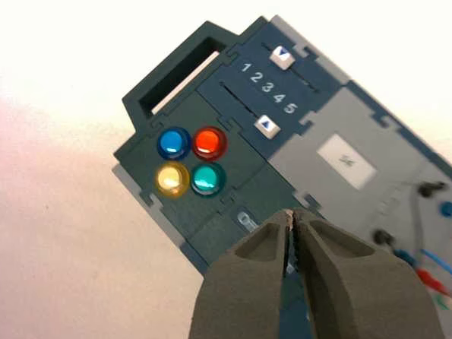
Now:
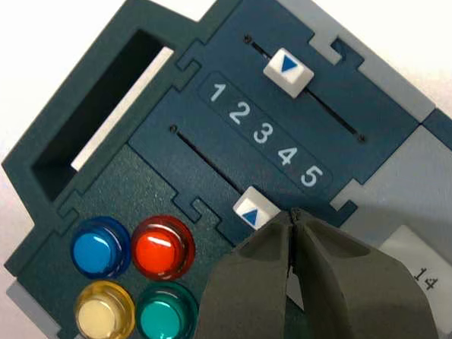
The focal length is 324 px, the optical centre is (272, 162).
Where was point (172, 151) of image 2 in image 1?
[220, 94]
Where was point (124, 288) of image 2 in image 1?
[185, 165]
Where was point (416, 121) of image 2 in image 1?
[341, 84]
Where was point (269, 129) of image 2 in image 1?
[271, 85]
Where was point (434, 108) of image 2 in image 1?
[350, 79]
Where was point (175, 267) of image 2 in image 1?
[215, 153]
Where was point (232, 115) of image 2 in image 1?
[252, 78]
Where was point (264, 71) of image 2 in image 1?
[270, 57]
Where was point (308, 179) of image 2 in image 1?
[288, 109]
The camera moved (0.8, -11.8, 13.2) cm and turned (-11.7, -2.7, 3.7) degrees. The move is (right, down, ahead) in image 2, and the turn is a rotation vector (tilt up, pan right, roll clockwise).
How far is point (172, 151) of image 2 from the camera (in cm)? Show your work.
In image 1: (220, 94)
Lens distortion: small
With the camera's turn undone = (220, 94) rotated by (11.7, 2.7, -3.7) degrees = (226, 25)
Parallax in y = 25 − 151 = -126 px
Pixels from centre = 25 − 162 = -137 px
Depth = (focal length × move down − pixels from centre × move ahead) / parallax = (324 × (-11.8) − (-137) × 13.2) / (-126) = (-3823.2 − (-1808.4)) / (-126) = -2014.8 / (-126) = 16.0 cm
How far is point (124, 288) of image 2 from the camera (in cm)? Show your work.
In image 1: (185, 165)
Lens distortion: small
With the camera's turn undone = (185, 165) rotated by (11.7, 2.7, -3.7) degrees = (198, 104)
Parallax in y = 104 − 288 = -184 px
Pixels from centre = 104 − 162 = -58 px
Depth = (focal length × move down − pixels from centre × move ahead) / parallax = (324 × (-11.8) − (-58) × 13.2) / (-184) = (-3823.2 − (-765.6)) / (-184) = -3057.6 / (-184) = 16.6 cm
